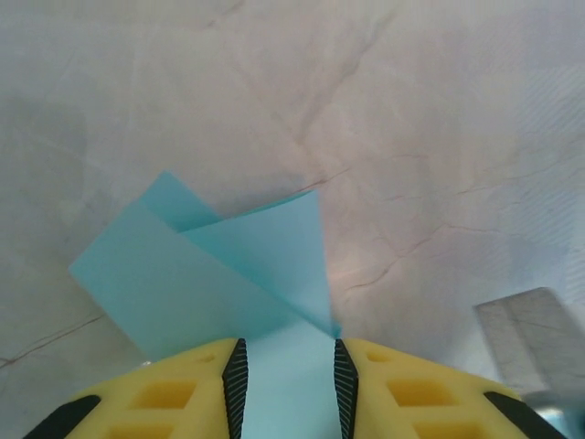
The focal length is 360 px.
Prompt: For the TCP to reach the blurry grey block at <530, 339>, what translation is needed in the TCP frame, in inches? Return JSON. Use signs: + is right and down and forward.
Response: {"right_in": 2.6, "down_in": 0.0, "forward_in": 0.2}

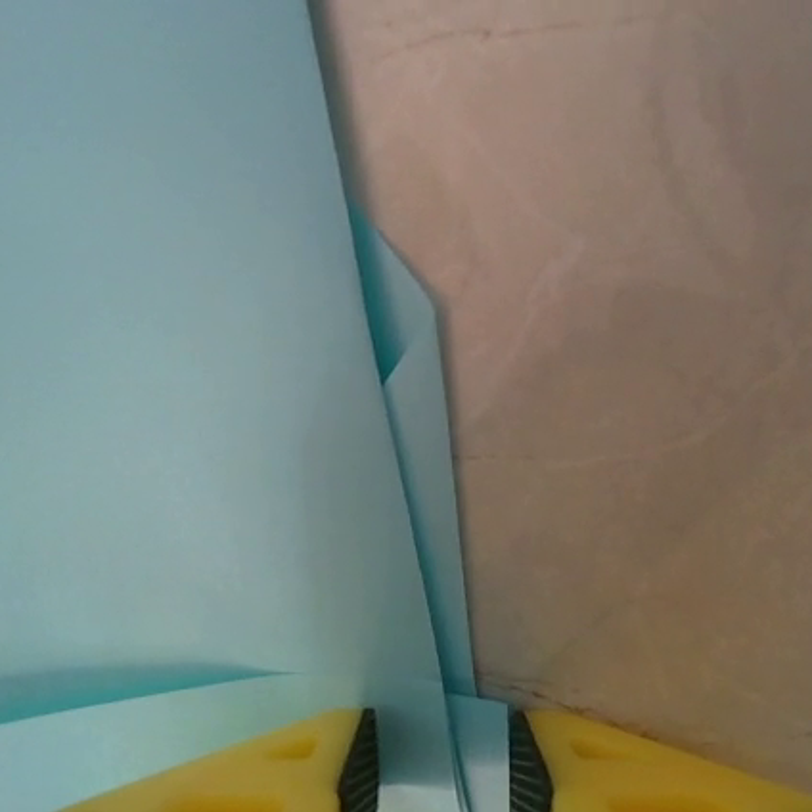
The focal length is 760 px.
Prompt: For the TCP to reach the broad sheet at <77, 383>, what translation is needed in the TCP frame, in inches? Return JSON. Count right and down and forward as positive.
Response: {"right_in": -1.7, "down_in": -1.6, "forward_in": 0.6}

